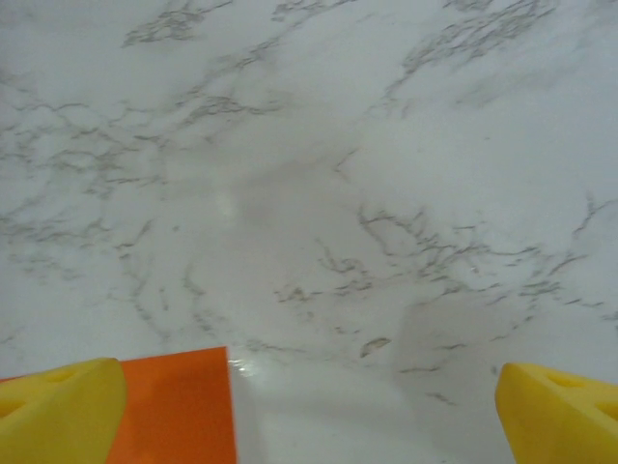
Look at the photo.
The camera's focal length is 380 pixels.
Input: I'm trying to tell which is farther from the camera, the surface at (422, 247) or the surface at (154, 250).
Output: The surface at (154, 250).
Input: Check if the surface at (180, 247) is closer to camera than the surface at (376, 324). Yes or no?
Output: No.
Input: Depth of the surface at (174, 439) from the viewer, in centimeters?
Output: 19.2 centimetres.
